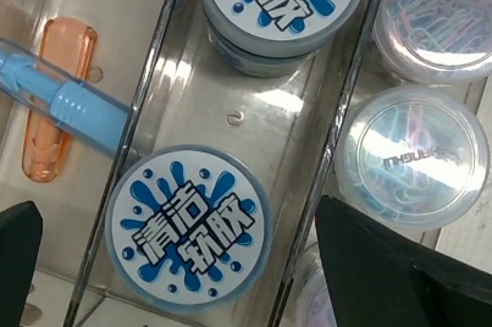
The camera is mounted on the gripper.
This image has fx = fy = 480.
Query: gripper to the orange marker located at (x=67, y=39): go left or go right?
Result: Left, I think.
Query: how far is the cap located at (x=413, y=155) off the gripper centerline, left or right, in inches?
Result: 3.7 inches right, more or less.
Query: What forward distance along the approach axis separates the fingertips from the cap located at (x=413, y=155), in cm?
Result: 4.2 centimeters ahead.
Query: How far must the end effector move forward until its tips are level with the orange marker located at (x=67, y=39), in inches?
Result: About 4.6 inches, forward only.
